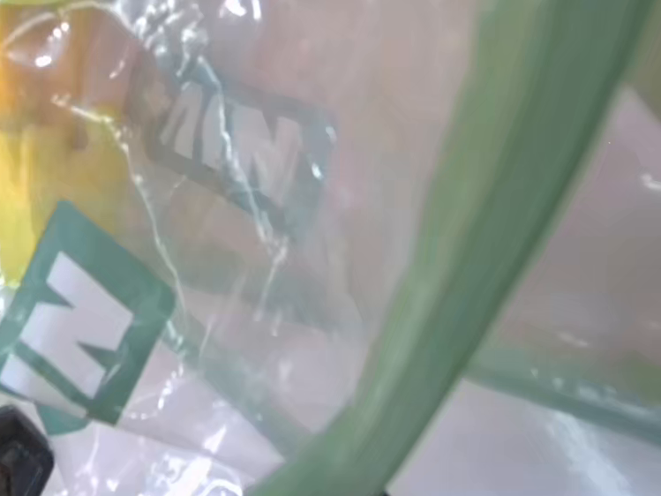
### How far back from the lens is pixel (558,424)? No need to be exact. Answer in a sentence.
The camera is 13 centimetres from pixel (558,424).

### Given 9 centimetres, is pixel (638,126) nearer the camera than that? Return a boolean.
false

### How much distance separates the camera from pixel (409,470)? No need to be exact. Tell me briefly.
Depth: 15 centimetres.

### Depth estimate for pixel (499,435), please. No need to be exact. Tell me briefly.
14 centimetres.

